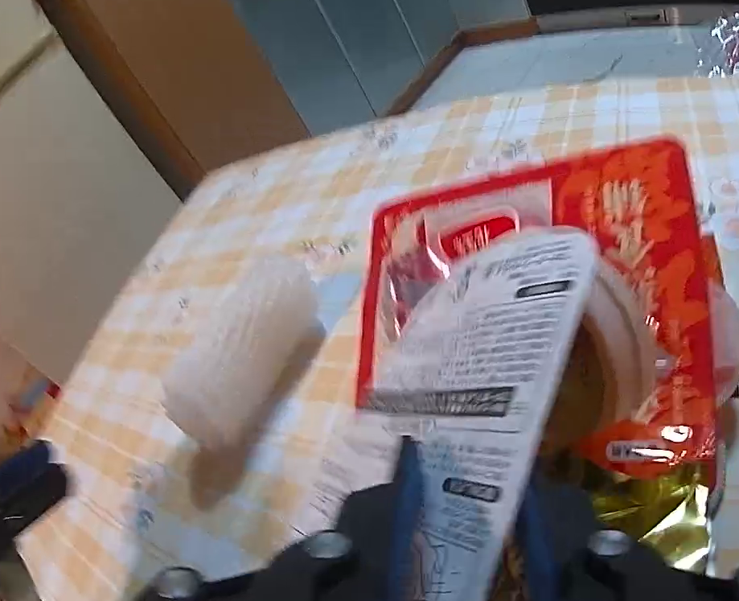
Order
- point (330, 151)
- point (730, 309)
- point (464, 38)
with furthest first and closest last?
point (464, 38) → point (330, 151) → point (730, 309)

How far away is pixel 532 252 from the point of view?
0.467 ft

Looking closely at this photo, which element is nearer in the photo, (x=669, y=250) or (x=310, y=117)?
(x=669, y=250)

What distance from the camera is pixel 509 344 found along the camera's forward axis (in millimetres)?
126

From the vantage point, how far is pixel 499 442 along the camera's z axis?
109 mm

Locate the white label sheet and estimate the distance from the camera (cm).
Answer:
[464,378], 13.3 cm

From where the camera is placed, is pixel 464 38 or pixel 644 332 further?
pixel 464 38

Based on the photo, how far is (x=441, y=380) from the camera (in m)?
0.141

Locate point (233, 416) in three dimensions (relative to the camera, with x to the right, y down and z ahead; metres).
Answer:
(-0.086, 0.069, 0.293)

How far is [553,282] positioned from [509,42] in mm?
2040

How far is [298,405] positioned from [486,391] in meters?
0.207

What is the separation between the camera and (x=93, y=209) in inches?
34.43

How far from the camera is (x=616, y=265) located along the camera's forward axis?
15.2cm

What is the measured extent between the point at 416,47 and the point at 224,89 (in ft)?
3.083

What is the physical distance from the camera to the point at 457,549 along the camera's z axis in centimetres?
9.9

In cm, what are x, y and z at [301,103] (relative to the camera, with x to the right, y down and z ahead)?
(-20.6, -54.4, 130.0)

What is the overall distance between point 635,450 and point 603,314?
4.3 centimetres

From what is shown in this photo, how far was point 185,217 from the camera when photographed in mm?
661
